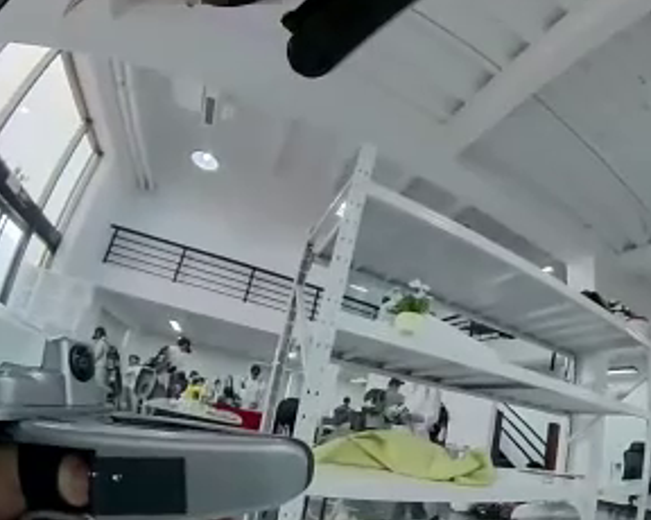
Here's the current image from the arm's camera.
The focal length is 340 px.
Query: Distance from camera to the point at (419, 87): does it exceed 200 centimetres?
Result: no
